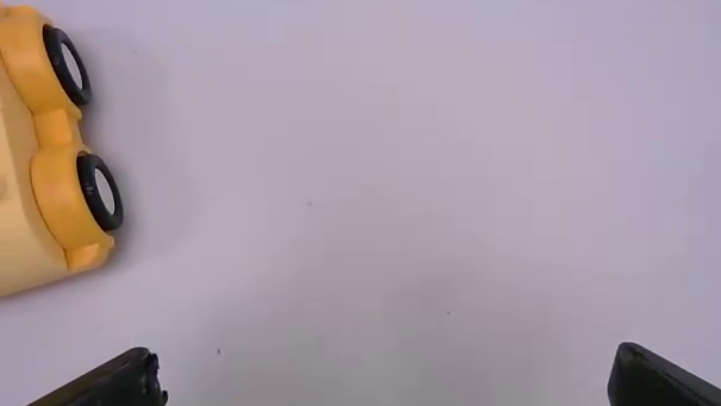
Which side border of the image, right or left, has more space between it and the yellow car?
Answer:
right
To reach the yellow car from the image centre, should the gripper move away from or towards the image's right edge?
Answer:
away from
